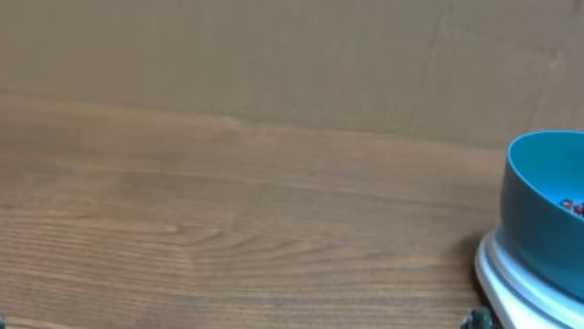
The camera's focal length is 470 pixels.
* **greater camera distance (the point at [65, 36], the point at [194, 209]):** point at [65, 36]
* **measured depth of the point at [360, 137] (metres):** 0.594
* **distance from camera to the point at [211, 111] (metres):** 0.614
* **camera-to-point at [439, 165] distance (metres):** 0.549
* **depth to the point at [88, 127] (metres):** 0.532
